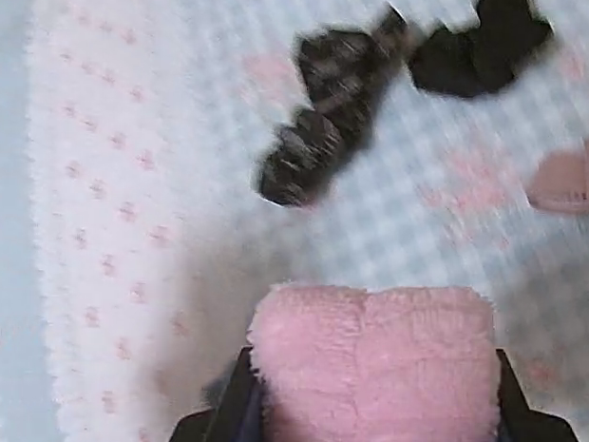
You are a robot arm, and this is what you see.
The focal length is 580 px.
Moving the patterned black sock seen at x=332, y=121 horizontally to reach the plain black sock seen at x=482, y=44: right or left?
right
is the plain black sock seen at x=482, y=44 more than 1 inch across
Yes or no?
yes
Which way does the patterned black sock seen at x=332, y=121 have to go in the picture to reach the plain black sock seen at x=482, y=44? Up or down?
up
